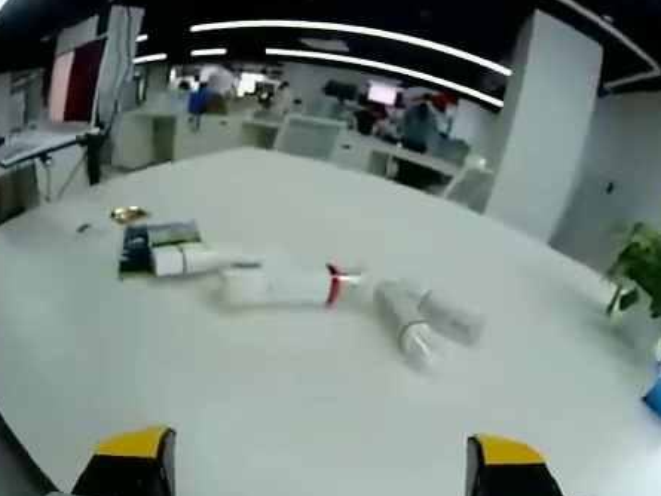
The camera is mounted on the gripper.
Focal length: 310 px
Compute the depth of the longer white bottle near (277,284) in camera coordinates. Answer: 0.321 m
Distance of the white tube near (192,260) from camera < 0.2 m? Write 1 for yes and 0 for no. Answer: 0
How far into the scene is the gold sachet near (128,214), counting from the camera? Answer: 0.469 m
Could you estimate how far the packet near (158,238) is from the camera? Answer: 0.410 m
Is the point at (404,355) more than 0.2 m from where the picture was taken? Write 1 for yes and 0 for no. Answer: 1
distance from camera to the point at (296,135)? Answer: 1.842 m
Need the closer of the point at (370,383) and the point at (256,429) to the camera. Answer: the point at (256,429)
